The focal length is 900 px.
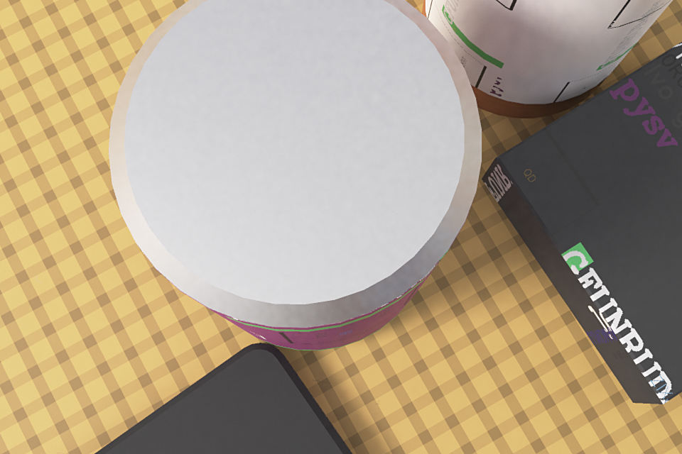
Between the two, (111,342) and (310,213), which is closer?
(310,213)

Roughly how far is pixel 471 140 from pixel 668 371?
0.367ft

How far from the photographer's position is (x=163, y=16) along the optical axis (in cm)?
29.6

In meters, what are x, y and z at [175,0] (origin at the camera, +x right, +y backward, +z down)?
(-0.055, -0.297, -0.075)

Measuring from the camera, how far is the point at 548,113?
0.941ft

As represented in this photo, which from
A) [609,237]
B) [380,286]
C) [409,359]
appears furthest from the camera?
[409,359]

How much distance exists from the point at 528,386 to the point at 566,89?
9.0 centimetres

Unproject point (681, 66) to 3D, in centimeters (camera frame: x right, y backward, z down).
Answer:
(10.0, -26.3, -4.7)

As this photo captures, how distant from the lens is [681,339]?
249 mm

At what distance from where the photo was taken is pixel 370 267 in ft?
0.557

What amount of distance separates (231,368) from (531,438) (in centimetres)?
9.3

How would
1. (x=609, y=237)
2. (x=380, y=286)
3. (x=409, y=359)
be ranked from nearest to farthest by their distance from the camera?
(x=380, y=286), (x=609, y=237), (x=409, y=359)

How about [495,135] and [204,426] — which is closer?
[204,426]

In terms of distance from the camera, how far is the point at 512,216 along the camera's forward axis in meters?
0.277

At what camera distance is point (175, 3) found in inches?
11.67

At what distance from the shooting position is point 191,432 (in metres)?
0.260

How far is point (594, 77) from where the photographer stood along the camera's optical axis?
261mm

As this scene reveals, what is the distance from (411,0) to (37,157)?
0.431 feet

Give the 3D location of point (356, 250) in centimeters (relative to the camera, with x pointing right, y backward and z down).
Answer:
(0.3, -17.0, 0.4)

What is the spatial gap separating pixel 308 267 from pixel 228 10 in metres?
0.054

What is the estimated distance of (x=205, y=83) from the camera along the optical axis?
0.176 meters
